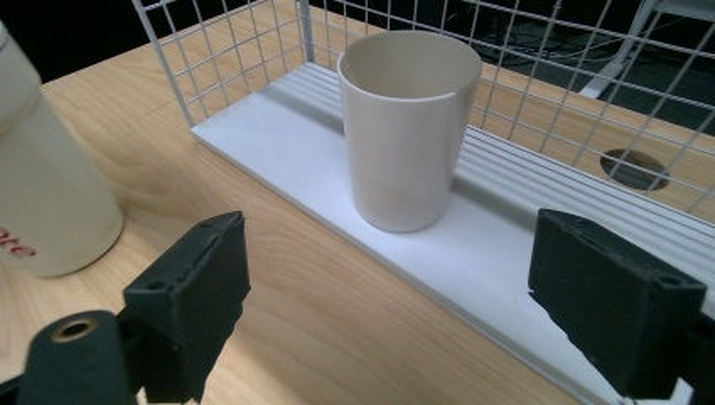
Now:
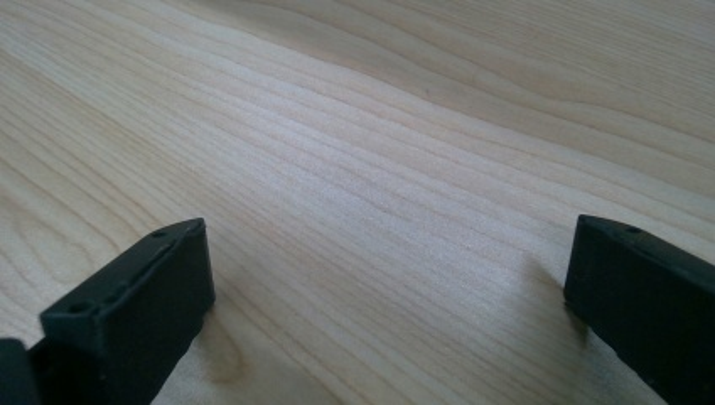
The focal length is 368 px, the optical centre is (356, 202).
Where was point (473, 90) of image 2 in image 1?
out of view
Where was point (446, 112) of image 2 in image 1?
out of view
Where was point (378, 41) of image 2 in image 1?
out of view
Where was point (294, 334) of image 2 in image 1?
out of view
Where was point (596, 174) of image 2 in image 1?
out of view
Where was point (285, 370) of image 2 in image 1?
out of view
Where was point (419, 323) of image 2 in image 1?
out of view
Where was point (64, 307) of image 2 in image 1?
on the gripper
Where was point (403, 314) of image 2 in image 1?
out of view
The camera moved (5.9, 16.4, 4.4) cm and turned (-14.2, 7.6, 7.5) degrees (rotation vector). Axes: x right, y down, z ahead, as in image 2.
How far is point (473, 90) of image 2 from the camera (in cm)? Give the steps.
In image 1: out of view, so can't triangulate
Depth by eye ≈ 13.0 cm
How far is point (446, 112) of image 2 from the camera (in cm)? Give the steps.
In image 1: out of view, so can't triangulate
Depth by eye ≈ 12.6 cm
